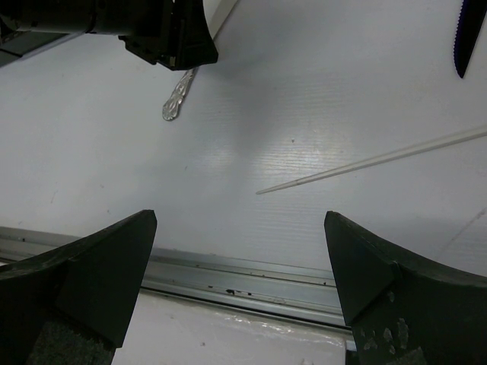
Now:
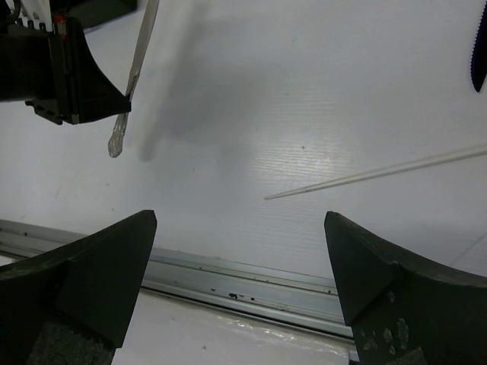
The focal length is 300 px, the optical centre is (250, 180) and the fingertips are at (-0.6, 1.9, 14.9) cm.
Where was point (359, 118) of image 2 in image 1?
[347, 109]
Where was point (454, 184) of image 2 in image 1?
[442, 171]
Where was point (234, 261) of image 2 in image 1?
[230, 257]
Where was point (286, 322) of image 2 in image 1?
[283, 315]
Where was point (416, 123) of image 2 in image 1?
[402, 112]
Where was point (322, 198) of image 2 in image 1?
[313, 190]
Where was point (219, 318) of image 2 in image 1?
[217, 315]
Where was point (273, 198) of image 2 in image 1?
[265, 193]
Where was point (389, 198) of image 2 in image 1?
[380, 188]
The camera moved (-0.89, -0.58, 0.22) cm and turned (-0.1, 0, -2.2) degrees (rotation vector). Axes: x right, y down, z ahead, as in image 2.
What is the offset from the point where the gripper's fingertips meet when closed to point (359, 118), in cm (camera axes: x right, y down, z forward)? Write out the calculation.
Same point in image 1: (347, 109)
Lens distortion: small
Without the rotation = (347, 109) rotated by (0.1, 0, 2.2) degrees = (350, 112)
Disparity in x = 350 - 359 = -9 px, too small to triangulate
Depth ≈ 29.6 cm
Right of the camera ≈ 10.9 cm
Down from the camera ≈ -6.2 cm
Offset = (right, down, depth) - fingertips = (10.9, -6.2, 29.6) - (-0.6, 1.9, 14.9) = (11.5, -8.1, 14.7) cm
If I closed now, would that point be between the fingertips? no
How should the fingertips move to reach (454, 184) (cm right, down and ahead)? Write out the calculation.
Same point in image 1: (442, 171)
Lens distortion: small
Without the rotation = (442, 171) rotated by (0.1, 0, 2.2) degrees = (442, 178)
Disparity in x = 442 - 454 = -12 px
Pixels from centre = 442 - 250 = 192 px
Depth = (focal length * move right - pixels from centre * move ahead) / disparity = (300 * (-0.89) - 192 * 0.22) / (-12) = (-267 - 42.24) / (-12) = -309.24 / (-12) = 25.8 cm
Right of the camera ≈ 17.8 cm
Down from the camera ≈ 0.3 cm
Offset = (right, down, depth) - fingertips = (17.8, 0.3, 25.8) - (-0.6, 1.9, 14.9) = (18.4, -1.6, 10.9) cm
If I closed now, would that point be between the fingertips? no
